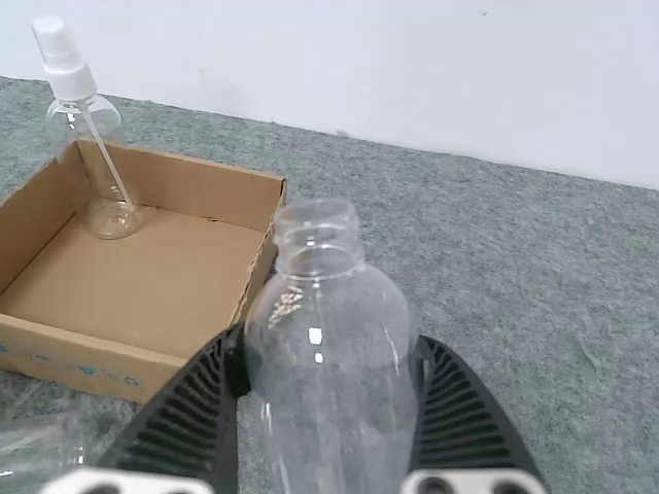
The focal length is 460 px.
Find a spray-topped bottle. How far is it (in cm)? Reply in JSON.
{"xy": [80, 115], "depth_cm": 27.5}
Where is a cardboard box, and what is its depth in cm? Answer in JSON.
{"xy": [104, 316], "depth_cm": 29.1}
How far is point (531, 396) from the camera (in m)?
0.294
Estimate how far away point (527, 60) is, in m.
0.406
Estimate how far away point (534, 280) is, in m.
0.367
